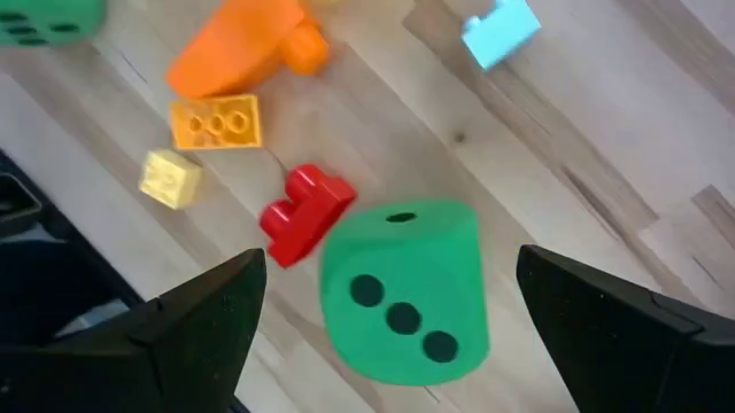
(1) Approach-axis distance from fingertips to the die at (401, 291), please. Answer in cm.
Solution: 5.3 cm along the approach axis.
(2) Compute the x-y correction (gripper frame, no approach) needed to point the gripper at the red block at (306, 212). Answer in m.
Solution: Move 0.047 m left and 0.030 m down.
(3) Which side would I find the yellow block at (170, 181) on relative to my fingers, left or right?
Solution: For the yellow block at (170, 181), it's left.
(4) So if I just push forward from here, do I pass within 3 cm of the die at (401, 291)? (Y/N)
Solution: N
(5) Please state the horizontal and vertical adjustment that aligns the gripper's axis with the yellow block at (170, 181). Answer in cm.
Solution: Move 14.8 cm left and 2.2 cm down.
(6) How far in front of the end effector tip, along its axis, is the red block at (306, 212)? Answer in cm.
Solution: Around 11.7 cm to go.
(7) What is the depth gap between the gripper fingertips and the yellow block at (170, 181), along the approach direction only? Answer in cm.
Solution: 15.6 cm in the pointing direction.
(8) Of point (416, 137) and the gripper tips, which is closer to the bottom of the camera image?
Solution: The gripper tips are closer to the bottom edge than point (416, 137).
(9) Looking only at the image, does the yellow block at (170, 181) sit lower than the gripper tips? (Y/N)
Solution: N.
